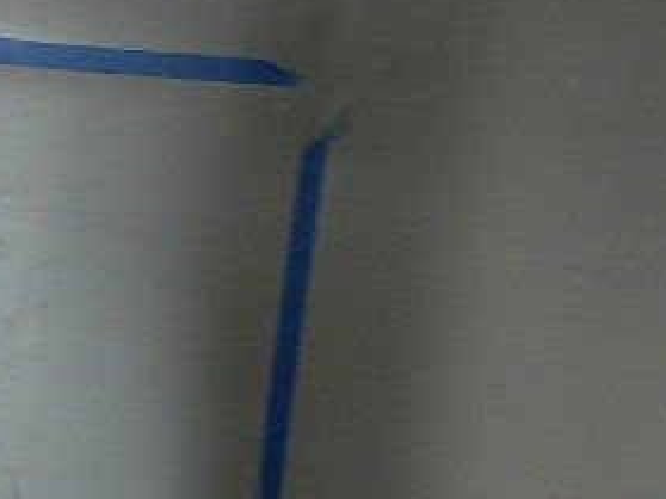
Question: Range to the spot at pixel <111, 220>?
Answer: 441 mm

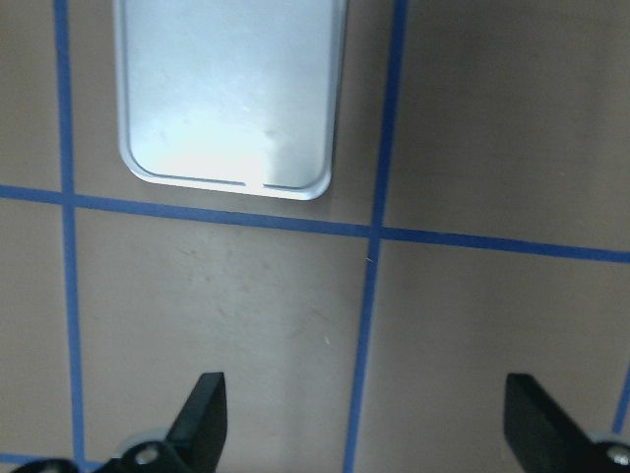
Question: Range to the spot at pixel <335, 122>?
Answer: 359 mm

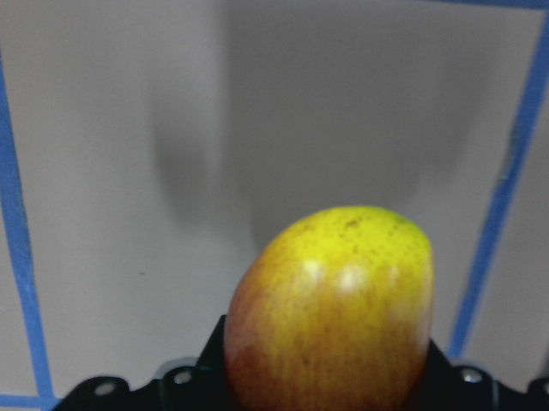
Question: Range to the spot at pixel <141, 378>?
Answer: 251 mm

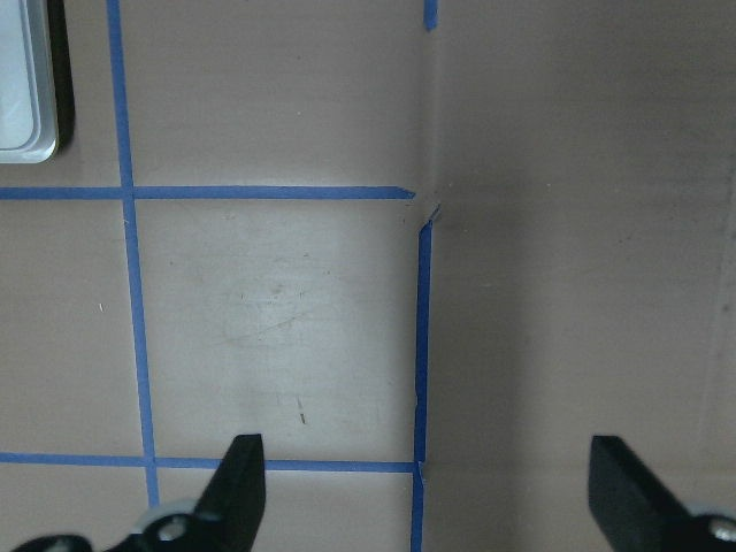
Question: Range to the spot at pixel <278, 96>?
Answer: 412 mm

